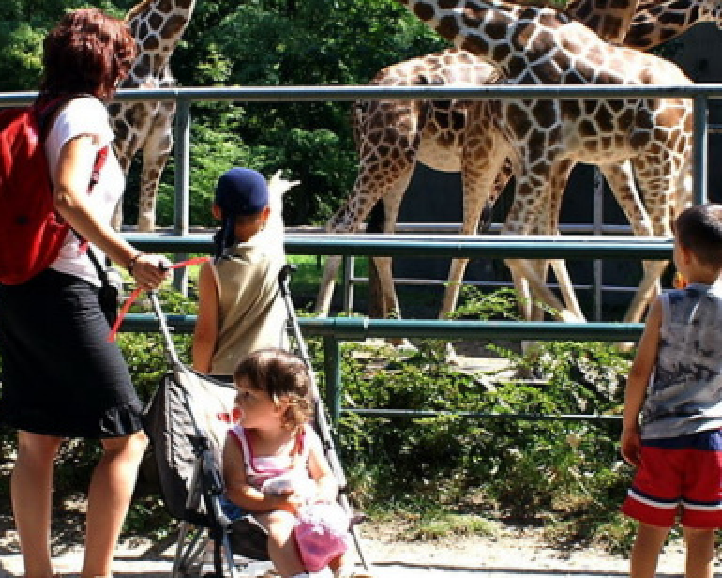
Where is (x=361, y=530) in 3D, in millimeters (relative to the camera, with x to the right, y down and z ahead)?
(0, 951, 6075)

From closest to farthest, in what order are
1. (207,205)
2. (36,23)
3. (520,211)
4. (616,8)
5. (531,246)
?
1. (531,246)
2. (520,211)
3. (616,8)
4. (207,205)
5. (36,23)

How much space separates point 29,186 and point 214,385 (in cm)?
83

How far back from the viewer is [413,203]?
2167cm

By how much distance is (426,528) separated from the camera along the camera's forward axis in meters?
5.95

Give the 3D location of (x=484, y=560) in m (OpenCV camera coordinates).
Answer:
(0.46, 1.01, 5.72)

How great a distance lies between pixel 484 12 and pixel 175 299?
11.0ft

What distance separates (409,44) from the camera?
84.2 ft

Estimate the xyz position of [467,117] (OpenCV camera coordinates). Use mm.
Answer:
(722, -1160, 10319)

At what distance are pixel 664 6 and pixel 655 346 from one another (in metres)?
6.22

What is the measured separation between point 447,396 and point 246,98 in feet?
5.13

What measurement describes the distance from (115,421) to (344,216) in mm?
6364

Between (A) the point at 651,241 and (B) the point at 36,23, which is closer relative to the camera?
(A) the point at 651,241

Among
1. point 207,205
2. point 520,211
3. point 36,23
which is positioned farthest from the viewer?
point 36,23

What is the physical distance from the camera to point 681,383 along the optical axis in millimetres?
4577

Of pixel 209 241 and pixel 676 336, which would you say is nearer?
pixel 676 336

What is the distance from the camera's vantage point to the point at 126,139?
1019 centimetres

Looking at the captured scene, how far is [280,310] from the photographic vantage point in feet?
16.4

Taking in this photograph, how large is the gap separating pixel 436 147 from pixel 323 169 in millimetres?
14150

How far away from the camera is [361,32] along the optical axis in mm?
26580

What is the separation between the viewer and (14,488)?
4.82 metres

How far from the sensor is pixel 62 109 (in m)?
4.63
